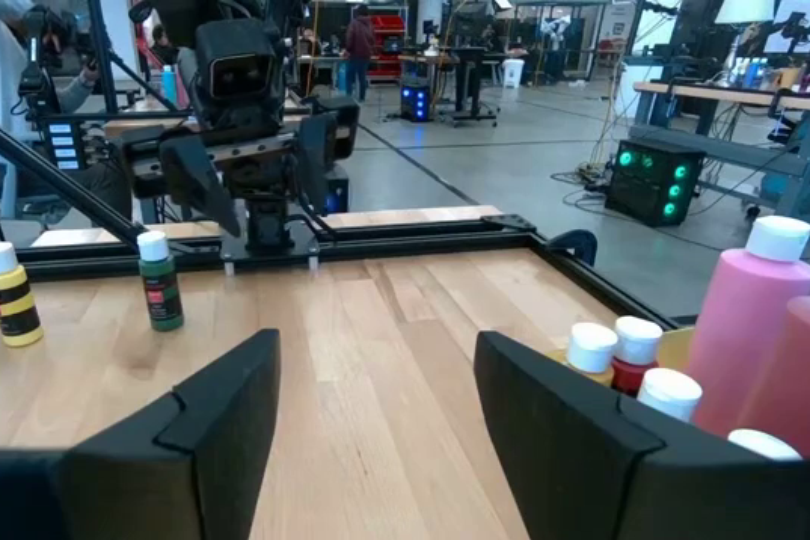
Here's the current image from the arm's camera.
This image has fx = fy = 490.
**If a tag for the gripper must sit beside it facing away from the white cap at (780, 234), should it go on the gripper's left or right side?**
left

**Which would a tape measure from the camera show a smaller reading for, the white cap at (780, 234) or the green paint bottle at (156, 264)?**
the white cap

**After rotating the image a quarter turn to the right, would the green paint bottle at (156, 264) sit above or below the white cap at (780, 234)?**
above

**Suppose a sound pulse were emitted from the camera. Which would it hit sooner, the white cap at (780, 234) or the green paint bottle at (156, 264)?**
the white cap

